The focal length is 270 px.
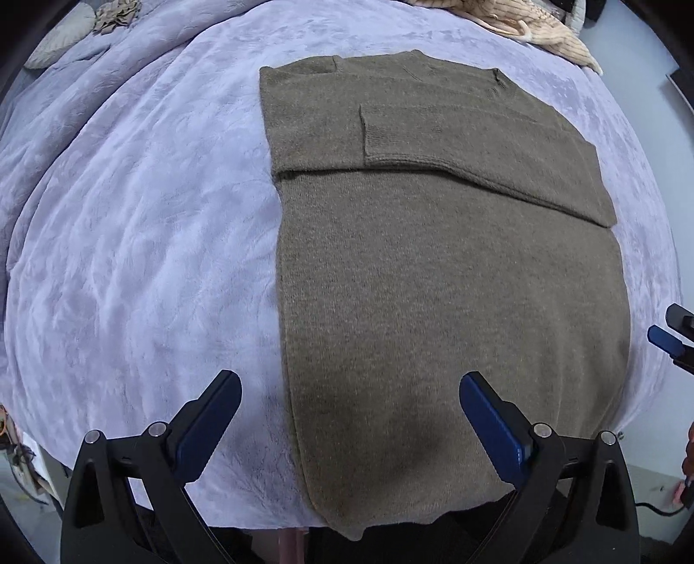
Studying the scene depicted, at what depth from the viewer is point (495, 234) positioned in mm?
199

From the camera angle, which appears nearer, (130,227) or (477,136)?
(130,227)

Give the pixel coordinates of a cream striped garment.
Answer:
(520, 21)

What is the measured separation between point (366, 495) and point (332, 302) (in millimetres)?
158

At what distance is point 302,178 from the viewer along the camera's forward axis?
0.651 ft

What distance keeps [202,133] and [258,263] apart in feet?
0.525

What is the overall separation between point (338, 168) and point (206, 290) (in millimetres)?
142

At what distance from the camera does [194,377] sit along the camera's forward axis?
174mm

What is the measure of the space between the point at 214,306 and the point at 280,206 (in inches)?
3.64

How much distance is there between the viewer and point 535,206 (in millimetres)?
211

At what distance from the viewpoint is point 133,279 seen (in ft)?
0.587

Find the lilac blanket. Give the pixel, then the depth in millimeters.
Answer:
(143, 242), 185 millimeters

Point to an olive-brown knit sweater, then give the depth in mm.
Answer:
(433, 282), 188 mm

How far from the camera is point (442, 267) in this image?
7.50 inches

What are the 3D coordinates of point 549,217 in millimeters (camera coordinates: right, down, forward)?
(207, -80, 210)

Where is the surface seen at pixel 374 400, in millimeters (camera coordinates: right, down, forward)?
(18, 73, 174)

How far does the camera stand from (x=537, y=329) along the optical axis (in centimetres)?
18.5

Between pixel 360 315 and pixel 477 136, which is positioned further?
pixel 477 136

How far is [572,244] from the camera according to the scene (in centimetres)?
20.7

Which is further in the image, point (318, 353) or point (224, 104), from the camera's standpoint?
point (224, 104)
